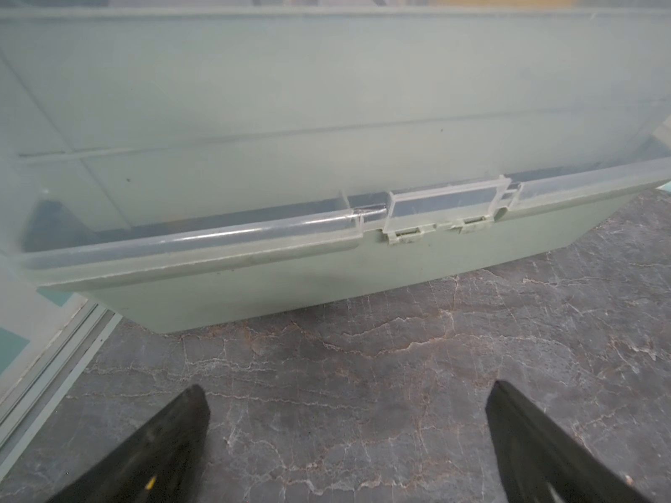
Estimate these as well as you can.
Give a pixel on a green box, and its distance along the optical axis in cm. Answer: (x=332, y=278), 19.8 centimetres
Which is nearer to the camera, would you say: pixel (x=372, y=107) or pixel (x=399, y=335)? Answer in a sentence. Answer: The nearer one is pixel (x=372, y=107).
